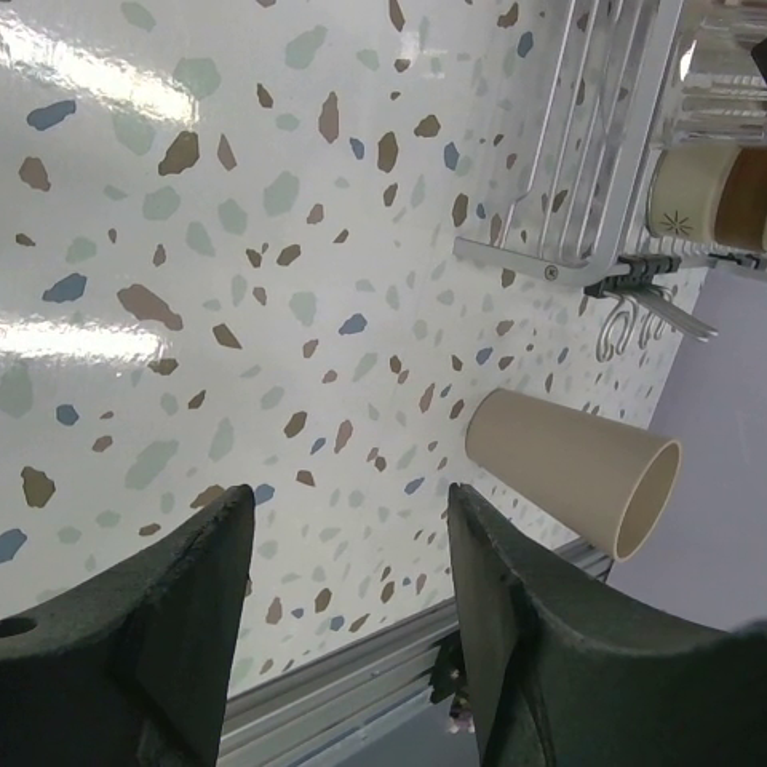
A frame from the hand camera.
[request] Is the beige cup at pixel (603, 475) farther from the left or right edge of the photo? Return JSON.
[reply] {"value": "left"}
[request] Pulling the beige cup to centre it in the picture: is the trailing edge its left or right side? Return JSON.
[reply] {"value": "right"}
